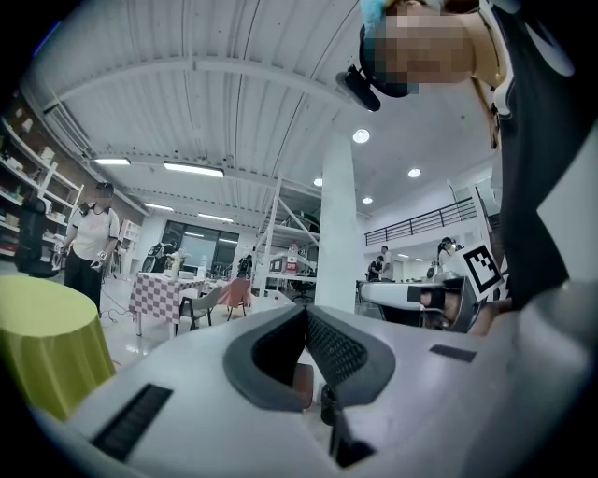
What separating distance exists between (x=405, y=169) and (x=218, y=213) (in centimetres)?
742.4

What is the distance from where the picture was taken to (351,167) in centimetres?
137.6

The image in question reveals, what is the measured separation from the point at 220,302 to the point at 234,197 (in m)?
2.762

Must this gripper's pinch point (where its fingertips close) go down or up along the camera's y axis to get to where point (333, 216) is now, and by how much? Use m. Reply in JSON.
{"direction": "up", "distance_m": 0.243}

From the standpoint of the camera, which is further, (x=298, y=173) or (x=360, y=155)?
(x=360, y=155)

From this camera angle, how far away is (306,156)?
2.188 meters

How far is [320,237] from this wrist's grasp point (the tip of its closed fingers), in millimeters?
1166

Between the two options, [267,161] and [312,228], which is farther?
[267,161]

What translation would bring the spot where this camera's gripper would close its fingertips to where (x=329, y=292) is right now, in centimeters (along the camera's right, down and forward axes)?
(20.1, 37.4, 93.2)

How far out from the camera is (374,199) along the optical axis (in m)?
7.094

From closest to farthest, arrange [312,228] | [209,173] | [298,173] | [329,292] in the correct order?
[329,292] → [312,228] → [209,173] → [298,173]

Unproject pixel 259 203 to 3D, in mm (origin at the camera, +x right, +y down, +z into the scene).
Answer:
(-1259, -1022, 3956)

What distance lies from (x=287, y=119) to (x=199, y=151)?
176.4 centimetres

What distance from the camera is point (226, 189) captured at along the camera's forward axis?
328.6 centimetres

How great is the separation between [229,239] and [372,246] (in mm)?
7469

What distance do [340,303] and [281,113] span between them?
2244 millimetres

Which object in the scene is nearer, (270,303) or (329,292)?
(329,292)

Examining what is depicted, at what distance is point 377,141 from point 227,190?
4893 millimetres

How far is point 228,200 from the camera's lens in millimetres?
3856

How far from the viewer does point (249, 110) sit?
4.612 feet

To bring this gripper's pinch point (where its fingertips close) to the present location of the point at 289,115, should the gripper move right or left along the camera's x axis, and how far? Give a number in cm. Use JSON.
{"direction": "left", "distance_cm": 18.0}

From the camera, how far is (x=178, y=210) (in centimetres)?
423.5

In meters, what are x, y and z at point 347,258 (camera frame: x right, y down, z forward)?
(0.364, 0.166, 1.111)

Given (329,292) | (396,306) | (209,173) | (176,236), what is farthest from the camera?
(176,236)

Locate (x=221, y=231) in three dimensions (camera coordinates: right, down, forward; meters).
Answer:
(-3.007, -0.256, 4.846)

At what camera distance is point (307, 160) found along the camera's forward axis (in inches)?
89.41

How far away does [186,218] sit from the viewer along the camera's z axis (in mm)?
4409
